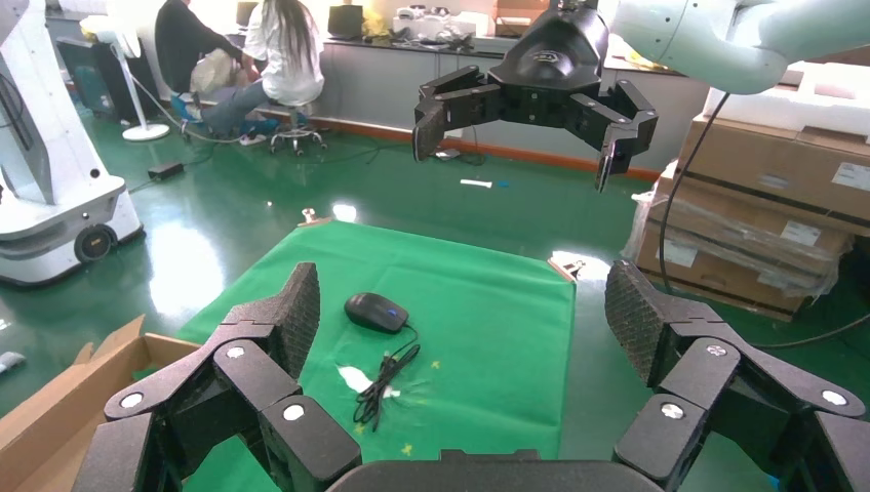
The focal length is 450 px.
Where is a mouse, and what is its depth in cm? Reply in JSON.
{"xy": [376, 312], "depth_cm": 68.4}
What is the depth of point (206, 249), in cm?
219.1
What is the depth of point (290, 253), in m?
0.851
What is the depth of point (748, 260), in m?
1.513
